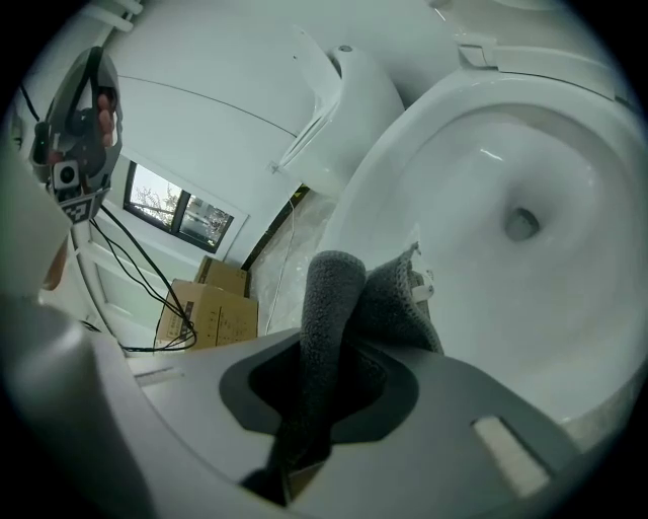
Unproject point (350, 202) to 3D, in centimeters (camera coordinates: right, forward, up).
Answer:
(3.5, 18.9, 6.6)

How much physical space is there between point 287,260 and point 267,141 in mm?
1005

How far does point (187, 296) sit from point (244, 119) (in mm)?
1387

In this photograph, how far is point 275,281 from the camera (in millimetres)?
1137

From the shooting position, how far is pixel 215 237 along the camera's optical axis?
5.290 ft

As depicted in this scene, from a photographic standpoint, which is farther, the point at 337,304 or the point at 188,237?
the point at 188,237

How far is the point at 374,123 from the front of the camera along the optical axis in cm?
48.8

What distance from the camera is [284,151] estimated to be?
1157 mm

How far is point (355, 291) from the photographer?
0.090 meters

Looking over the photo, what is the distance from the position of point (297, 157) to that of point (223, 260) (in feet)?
5.328

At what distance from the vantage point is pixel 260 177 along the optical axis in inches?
49.08

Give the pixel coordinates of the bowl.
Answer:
(506,222)

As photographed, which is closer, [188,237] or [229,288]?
[229,288]

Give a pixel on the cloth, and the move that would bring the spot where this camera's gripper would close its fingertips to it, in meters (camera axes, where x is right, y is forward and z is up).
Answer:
[340,294], offset (0.017, -0.020, 0.029)

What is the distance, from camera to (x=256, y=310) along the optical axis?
1.141 m

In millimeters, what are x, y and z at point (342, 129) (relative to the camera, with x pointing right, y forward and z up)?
(75, 487, 475)

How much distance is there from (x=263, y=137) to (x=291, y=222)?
78.6 cm

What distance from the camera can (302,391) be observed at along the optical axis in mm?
80

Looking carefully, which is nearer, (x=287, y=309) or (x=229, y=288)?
(x=287, y=309)
